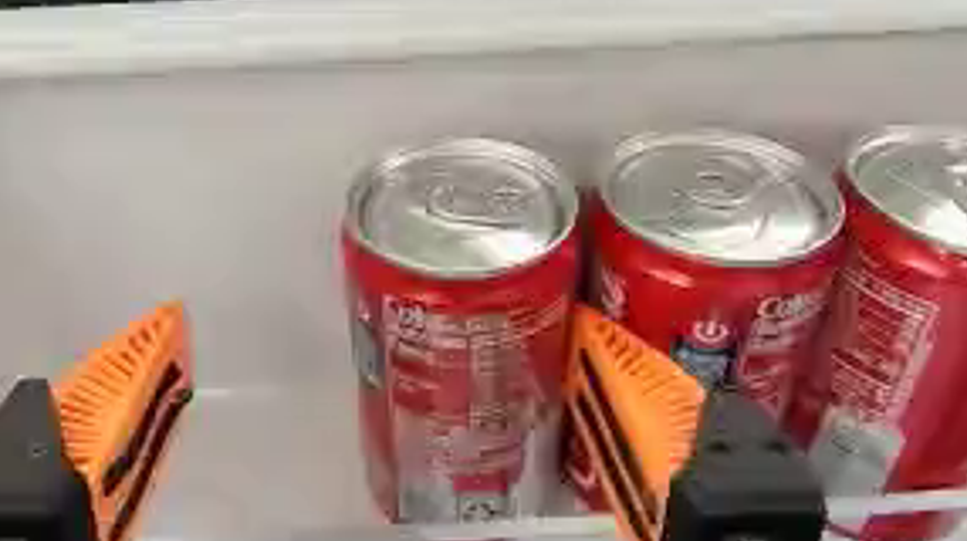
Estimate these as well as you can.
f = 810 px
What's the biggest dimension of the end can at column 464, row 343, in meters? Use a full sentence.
The length of the end can at column 464, row 343 is about 0.099 meters.

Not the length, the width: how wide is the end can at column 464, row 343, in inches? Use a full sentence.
Side to side, the width of the end can at column 464, row 343 is about 2.0 inches.

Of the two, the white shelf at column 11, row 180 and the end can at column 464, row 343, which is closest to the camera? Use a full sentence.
Out of the white shelf at column 11, row 180 and the end can at column 464, row 343, closest to the camera is the end can.

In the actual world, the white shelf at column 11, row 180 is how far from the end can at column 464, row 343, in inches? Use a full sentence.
A string stretched from the white shelf at column 11, row 180 to the end can at column 464, row 343 would measure 4.9 inches.

